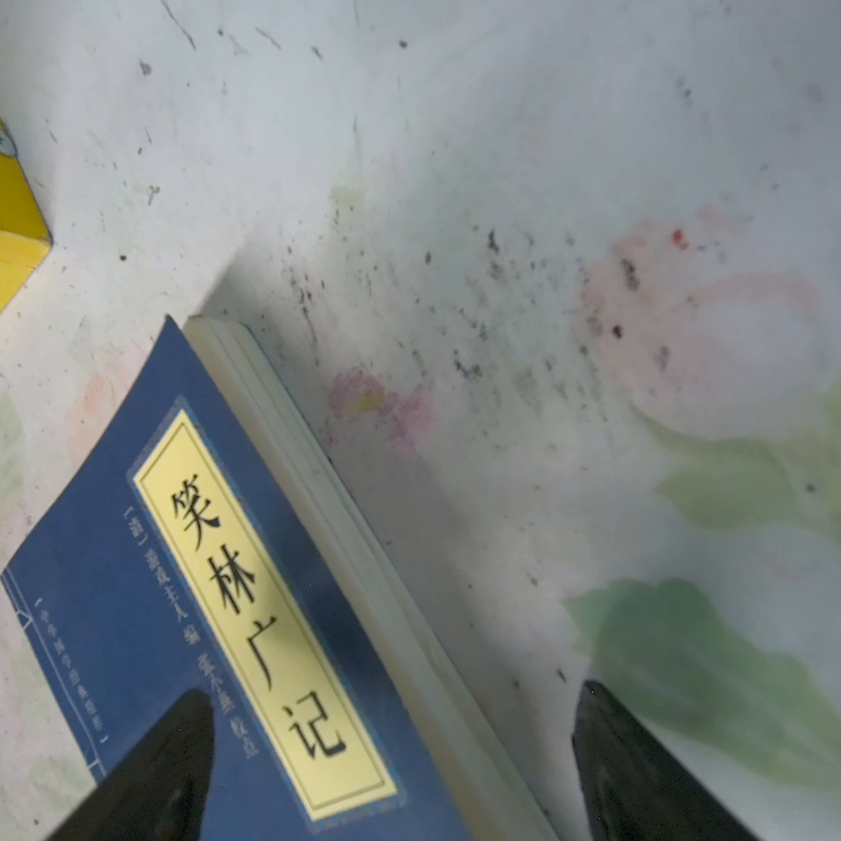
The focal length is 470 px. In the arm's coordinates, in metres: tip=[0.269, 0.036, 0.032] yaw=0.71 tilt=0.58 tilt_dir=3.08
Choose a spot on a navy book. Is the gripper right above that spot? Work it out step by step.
Navy book: pixel (172, 585)
Spot straight below the gripper: (383, 706)
Offset right in the image ≈ -0.063 m
Offset up in the image ≈ 0.012 m
Image right, in the arm's axes = (cos(yaw), sin(yaw)) = (cos(0.71), sin(0.71)) = (0.758, 0.652)
Image up, in the arm's axes = (-sin(yaw), cos(yaw)) = (-0.652, 0.758)
Move = offset right × image right + offset up × image up = -0.063 × (0.758, 0.652) + 0.012 × (-0.652, 0.758) = (-0.056, -0.032) m
Goal = tip + move = (0.269, 0.036) + (-0.056, -0.032) = (0.213, 0.004) m
Length of the move = √((-0.056)² + (-0.032)²) = 0.064 m
Lined up (within 0.02 m)? 0.064 ≥ 0.02, so no
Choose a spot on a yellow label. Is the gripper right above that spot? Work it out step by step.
Yellow label: pixel (279, 661)
Spot straight below the gripper: (383, 706)
Offset right in the image ≈ -0.027 m
Offset up in the image ≈ 0.002 m
Image right, in the arm's axes = (cos(yaw), sin(yaw)) = (cos(0.71), sin(0.71)) = (0.758, 0.652)
Image up, in the arm's axes = (-sin(yaw), cos(yaw)) = (-0.652, 0.758)
Move = offset right × image right + offset up × image up = -0.027 × (0.758, 0.652) + 0.002 × (-0.652, 0.758) = (-0.022, -0.016) m
Goal = tip + move = (0.269, 0.036) + (-0.022, -0.016) = (0.247, 0.020) m
Length of the move = √((-0.022)² + (-0.016)²) = 0.027 m
Lined up (within 0.02 m)? 0.027 ≥ 0.02, so no
